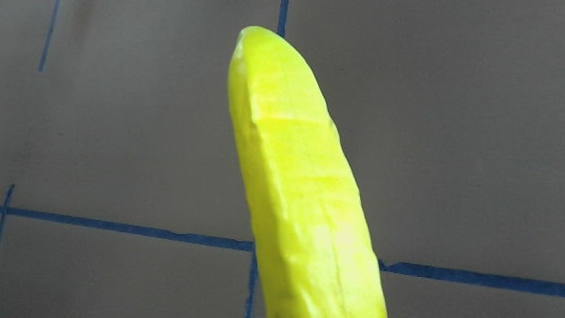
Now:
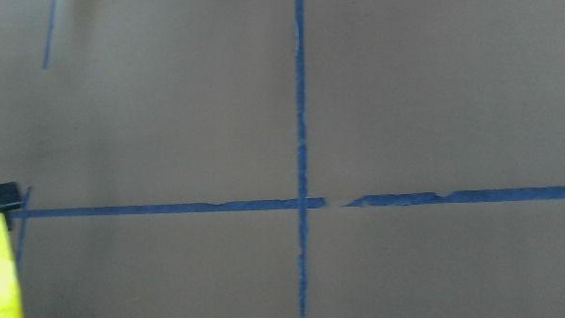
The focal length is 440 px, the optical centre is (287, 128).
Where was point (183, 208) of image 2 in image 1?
[147, 232]
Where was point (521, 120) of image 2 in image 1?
[472, 201]
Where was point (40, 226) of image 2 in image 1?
[16, 226]
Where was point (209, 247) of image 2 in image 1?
[165, 274]
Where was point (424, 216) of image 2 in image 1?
hidden
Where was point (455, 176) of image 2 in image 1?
[402, 246]
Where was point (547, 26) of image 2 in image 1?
[512, 109]
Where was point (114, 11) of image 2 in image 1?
[110, 25]
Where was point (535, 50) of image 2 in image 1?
[497, 133]
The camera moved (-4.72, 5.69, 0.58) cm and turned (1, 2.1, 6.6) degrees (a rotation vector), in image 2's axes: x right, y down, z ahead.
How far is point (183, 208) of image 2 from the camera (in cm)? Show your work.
Match in image 1: (147, 232)
Lens distortion: small
Corrected for the turn = (147, 232) rotated by (-1, -2.1, -6.6) degrees = (142, 258)
Disparity in y = 258 - 208 = 50 px
Pixels from centre = 258 - 128 = 130 px
Depth = (focal length × move down - pixels from centre × move ahead) / disparity = (440 × 5.69 - 130 × 0.58) / 50 = (2503.6 - 75.4) / 50 = 2428.2 / 50 = 48.6 cm
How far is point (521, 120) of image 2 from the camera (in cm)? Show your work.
Match in image 1: (472, 201)
Lens distortion: small
Corrected for the turn = (472, 201) rotated by (-1, -2.1, -6.6) degrees = (461, 187)
Disparity in y = 187 - 120 = 67 px
Pixels from centre = 187 - 128 = 59 px
Depth = (focal length × move down - pixels from centre × move ahead) / disparity = (440 × 5.69 - 59 × 0.58) / 67 = (2503.6 - 34.22) / 67 = 2469.38 / 67 = 36.9 cm
